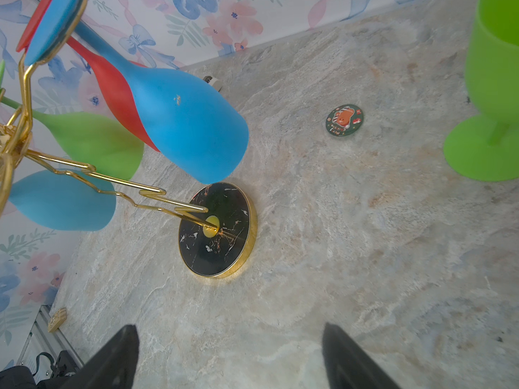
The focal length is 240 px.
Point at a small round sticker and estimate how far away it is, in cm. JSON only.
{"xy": [346, 117], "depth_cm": 34.2}
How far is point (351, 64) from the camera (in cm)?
37.0
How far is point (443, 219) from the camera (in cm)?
25.3
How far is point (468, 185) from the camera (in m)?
0.250
